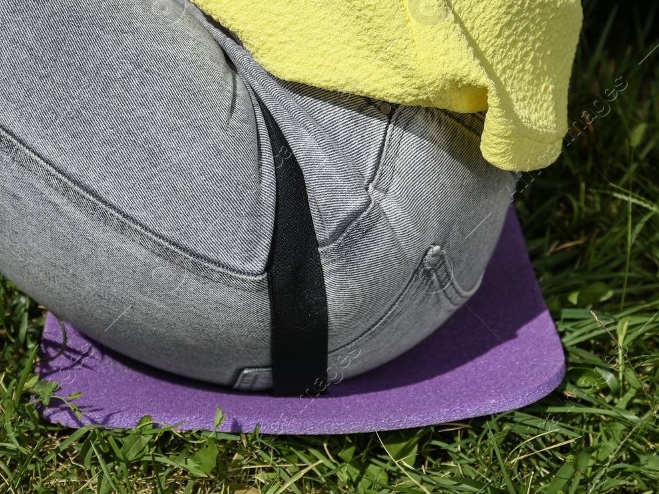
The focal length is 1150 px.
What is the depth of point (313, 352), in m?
0.735
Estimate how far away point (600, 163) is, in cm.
104.0
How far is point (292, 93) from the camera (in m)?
0.689
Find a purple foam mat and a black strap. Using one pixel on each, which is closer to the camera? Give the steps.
Purple foam mat: at (371, 401), depth ≈ 78.7 cm
Black strap: at (295, 280), depth ≈ 69.3 cm
Depths: 69.3 < 78.7
Answer: black strap
